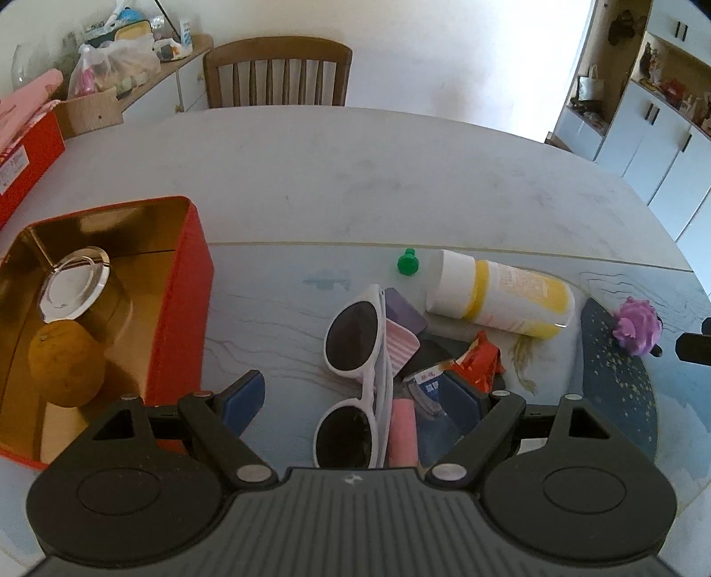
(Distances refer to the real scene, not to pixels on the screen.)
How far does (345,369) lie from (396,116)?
1.370 feet

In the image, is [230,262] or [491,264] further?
[230,262]

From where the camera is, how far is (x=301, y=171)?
334 millimetres

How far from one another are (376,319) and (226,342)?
102 mm

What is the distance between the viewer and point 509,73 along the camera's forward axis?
91.0 centimetres

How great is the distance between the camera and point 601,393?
0.669 feet

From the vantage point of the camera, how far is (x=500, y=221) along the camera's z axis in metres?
0.316

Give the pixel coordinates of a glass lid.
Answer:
(73, 282)

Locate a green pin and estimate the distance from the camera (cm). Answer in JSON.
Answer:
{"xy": [405, 262], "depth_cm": 25.3}

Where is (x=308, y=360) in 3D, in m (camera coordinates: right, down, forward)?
(-0.028, 0.041, 0.208)

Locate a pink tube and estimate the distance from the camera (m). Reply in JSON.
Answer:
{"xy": [402, 427], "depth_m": 0.172}

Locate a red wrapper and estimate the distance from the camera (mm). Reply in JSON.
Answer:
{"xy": [478, 360], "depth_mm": 189}

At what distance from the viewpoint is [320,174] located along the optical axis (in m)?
0.333

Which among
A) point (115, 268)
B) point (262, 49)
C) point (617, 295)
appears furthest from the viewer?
point (262, 49)

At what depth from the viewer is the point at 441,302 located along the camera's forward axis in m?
0.211

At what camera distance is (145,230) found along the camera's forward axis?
0.218 meters

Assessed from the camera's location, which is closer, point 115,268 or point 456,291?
point 456,291

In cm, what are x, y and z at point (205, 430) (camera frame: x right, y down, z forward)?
(-3.8, 3.4, 7.4)

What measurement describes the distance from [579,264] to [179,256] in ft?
1.187

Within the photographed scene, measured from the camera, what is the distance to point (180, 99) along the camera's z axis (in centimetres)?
65.8

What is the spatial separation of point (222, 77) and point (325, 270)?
959 millimetres
